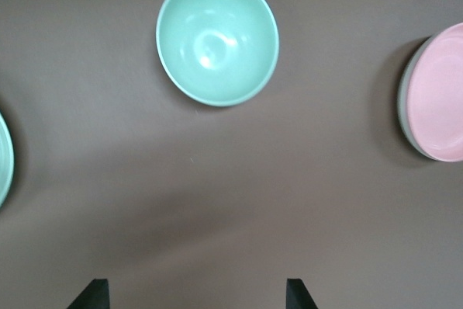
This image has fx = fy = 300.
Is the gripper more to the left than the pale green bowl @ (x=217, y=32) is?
yes

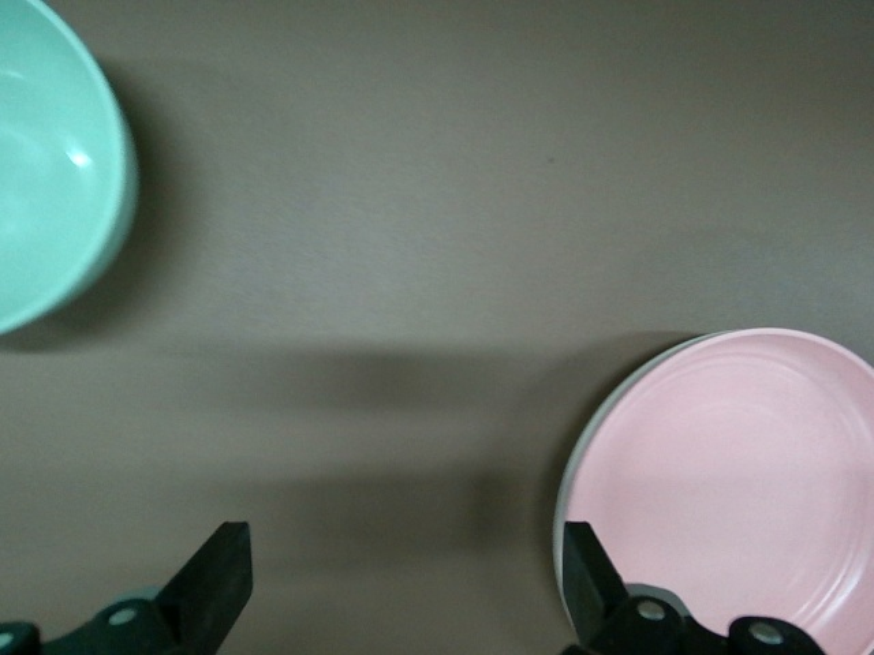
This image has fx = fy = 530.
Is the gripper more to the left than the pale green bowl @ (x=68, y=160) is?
no

